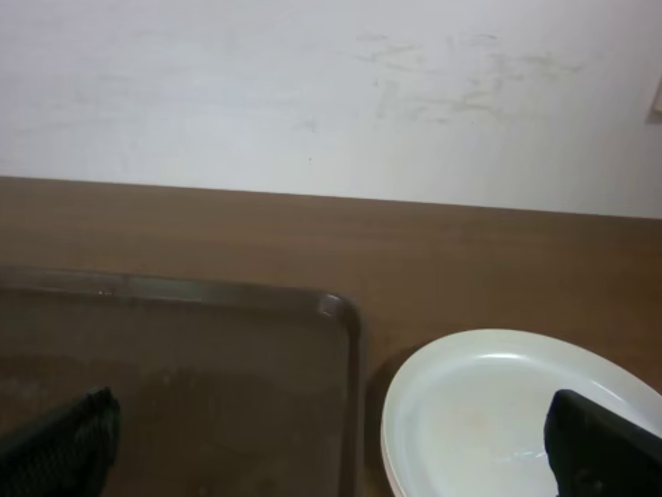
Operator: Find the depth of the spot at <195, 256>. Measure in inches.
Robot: 19.0
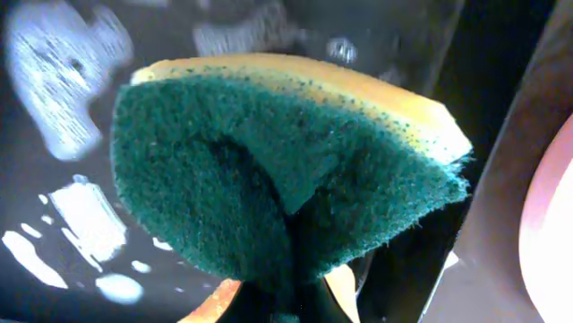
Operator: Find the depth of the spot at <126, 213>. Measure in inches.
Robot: 4.8
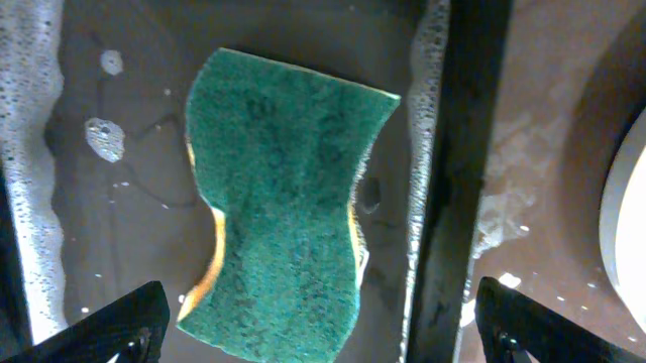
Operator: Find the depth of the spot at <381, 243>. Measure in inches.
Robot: 6.0
